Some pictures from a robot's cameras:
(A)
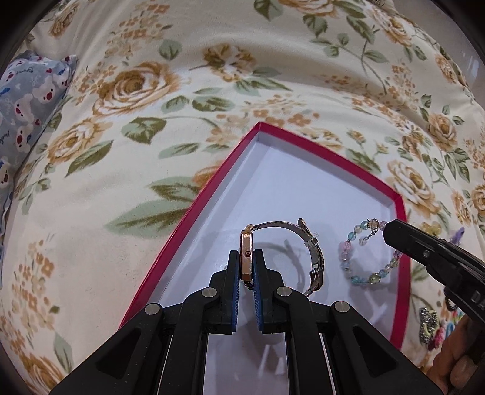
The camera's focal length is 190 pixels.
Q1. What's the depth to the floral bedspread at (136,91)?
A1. 256 millimeters

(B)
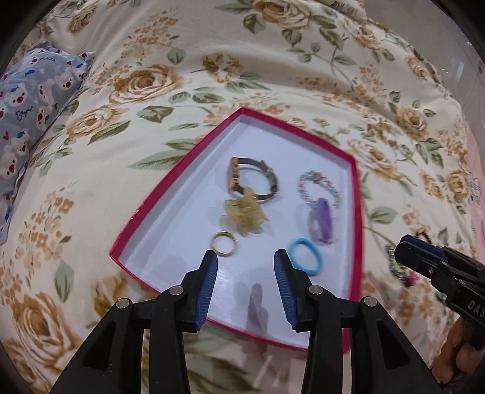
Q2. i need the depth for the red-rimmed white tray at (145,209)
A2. 151 millimeters

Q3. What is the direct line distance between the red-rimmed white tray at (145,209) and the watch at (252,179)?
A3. 128 millimeters

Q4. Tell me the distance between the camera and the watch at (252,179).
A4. 226 millimeters

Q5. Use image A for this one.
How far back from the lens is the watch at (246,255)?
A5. 109 millimeters

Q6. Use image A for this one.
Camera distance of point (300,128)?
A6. 252 millimeters

